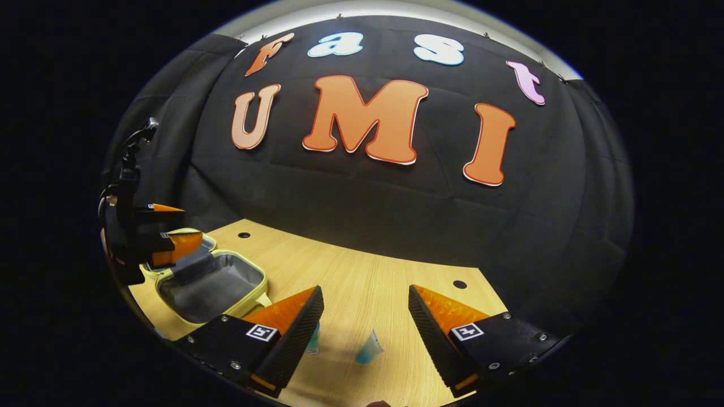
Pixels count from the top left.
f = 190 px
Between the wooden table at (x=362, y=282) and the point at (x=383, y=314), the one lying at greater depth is the wooden table at (x=362, y=282).
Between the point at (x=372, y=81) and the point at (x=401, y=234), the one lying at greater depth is the point at (x=401, y=234).
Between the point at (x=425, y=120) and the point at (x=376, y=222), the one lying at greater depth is the point at (x=376, y=222).
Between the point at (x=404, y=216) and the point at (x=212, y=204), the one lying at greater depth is the point at (x=212, y=204).
